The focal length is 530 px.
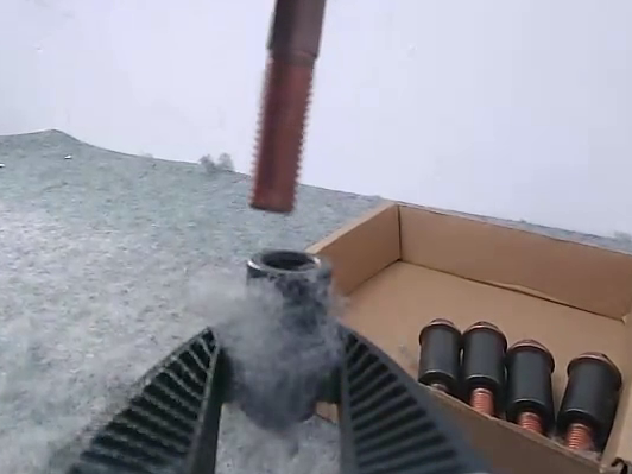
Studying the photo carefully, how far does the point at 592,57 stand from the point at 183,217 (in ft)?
1.025

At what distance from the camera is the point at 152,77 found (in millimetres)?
537

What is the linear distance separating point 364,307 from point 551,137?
202mm

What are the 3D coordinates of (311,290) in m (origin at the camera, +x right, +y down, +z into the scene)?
(-0.001, 0.011, 0.112)

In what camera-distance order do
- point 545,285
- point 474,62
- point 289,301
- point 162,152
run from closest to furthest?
1. point 289,301
2. point 545,285
3. point 474,62
4. point 162,152

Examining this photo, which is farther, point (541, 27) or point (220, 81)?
point (220, 81)

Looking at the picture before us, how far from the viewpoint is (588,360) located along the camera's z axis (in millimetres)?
224

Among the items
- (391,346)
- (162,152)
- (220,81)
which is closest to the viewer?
(391,346)

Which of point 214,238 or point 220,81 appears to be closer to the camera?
point 214,238

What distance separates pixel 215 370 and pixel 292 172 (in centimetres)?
4.3

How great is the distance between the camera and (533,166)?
15.65 inches

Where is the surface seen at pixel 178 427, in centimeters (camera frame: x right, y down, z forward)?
(-2.3, 3.2, 9.1)

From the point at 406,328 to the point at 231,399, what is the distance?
0.578 feet

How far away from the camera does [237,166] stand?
20.75 inches

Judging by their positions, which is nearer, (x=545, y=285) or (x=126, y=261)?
(x=545, y=285)

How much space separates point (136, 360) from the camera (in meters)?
0.253

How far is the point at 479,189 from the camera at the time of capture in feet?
1.389

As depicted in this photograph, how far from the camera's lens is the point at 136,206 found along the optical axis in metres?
0.445

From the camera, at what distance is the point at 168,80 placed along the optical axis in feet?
1.735

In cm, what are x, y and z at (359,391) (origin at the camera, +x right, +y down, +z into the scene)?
(0.8, 3.0, 10.4)

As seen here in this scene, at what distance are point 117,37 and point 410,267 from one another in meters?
0.399

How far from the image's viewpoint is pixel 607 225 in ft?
1.274

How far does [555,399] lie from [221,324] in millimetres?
172
